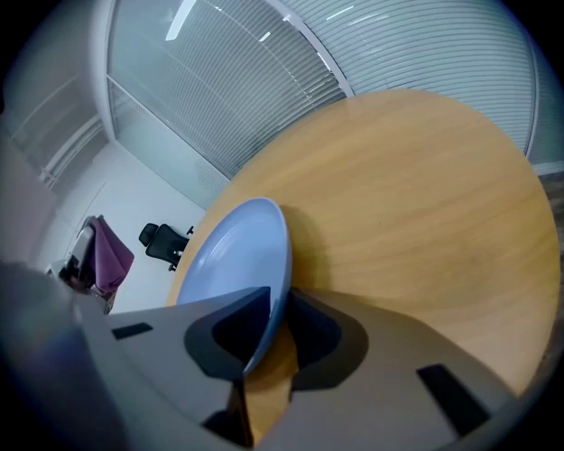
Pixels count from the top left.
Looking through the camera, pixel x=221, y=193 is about 728 millimetres away.
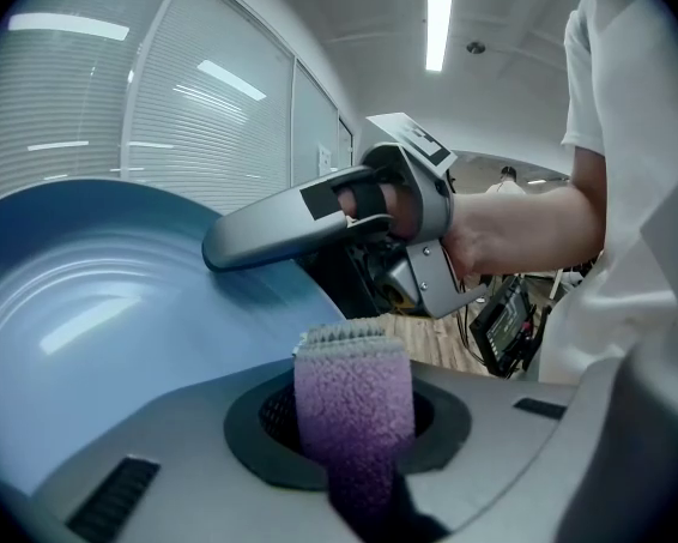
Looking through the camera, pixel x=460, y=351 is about 1266 millimetres away.
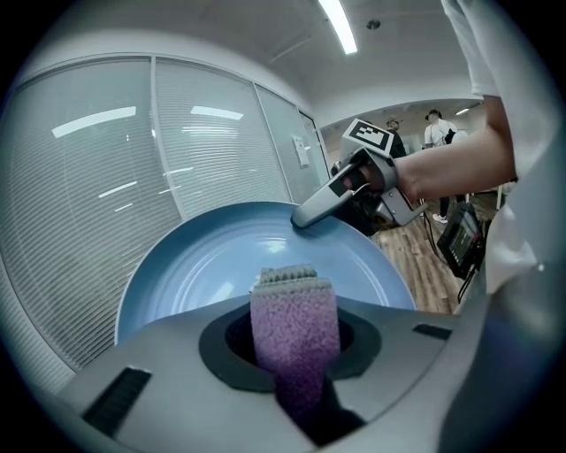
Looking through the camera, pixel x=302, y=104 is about 2135 millimetres away.
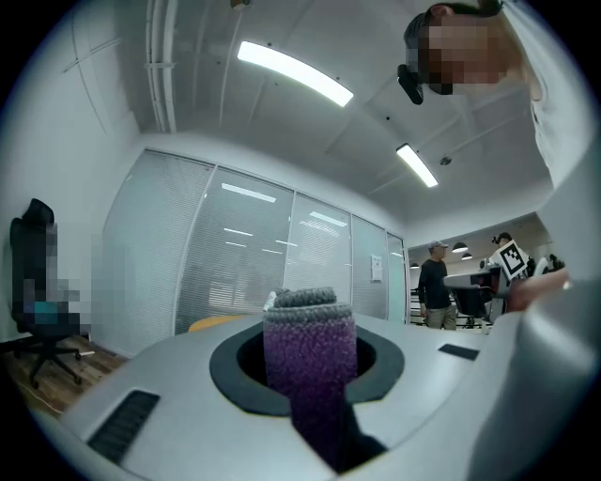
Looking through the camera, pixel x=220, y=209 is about 1443 millimetres away.
